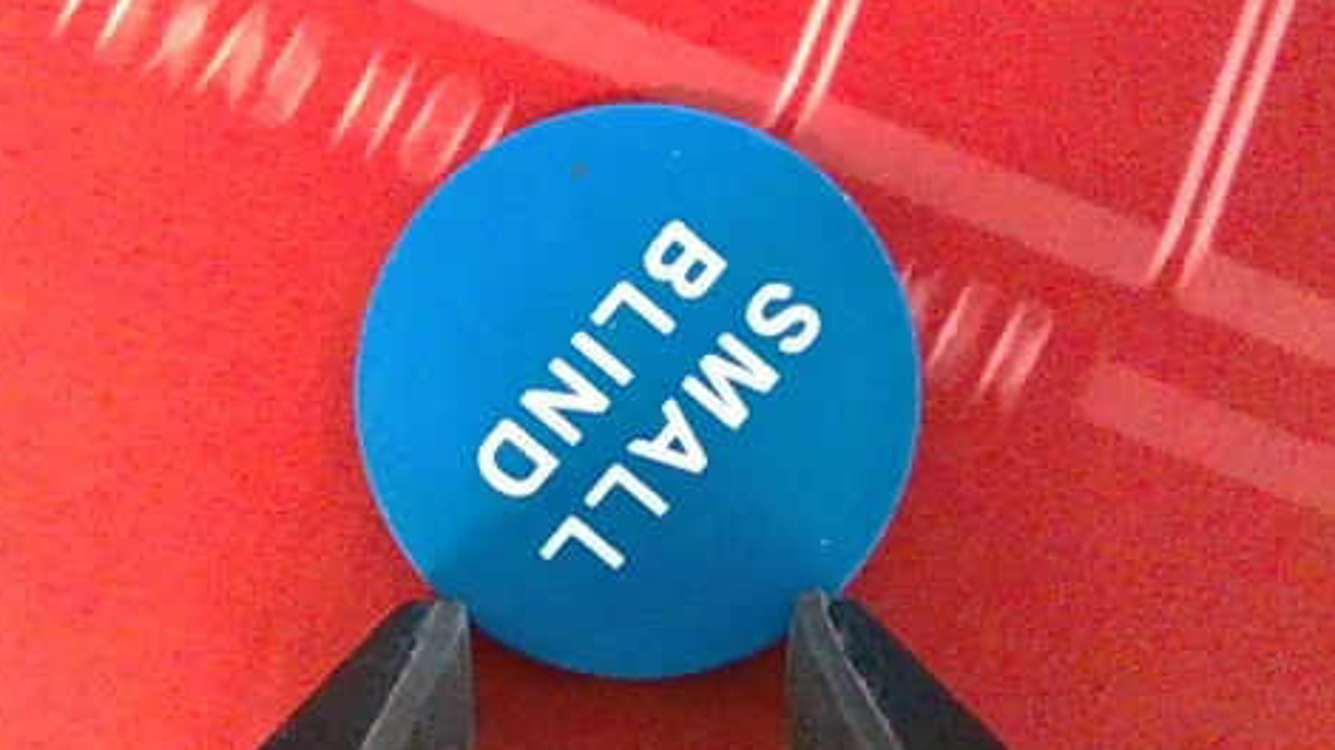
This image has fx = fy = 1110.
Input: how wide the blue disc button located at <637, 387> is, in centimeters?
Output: Around 4.6 cm across.
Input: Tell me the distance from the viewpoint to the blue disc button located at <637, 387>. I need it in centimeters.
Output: Approximately 9.1 cm.
